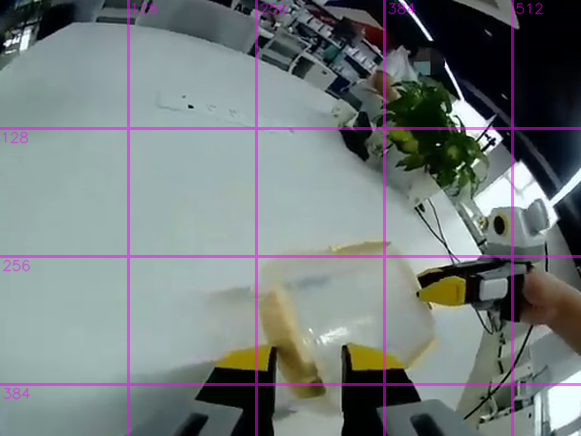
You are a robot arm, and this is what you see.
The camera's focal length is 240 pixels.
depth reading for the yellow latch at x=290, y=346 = 0.11 metres
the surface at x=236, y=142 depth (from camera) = 0.33 metres
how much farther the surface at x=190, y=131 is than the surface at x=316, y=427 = 0.15 metres
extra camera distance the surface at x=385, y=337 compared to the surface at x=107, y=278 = 0.04 metres
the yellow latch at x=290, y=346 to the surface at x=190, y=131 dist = 0.29 metres
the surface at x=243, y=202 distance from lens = 0.26 metres
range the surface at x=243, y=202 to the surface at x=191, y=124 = 0.15 metres
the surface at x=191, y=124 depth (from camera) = 0.30 metres
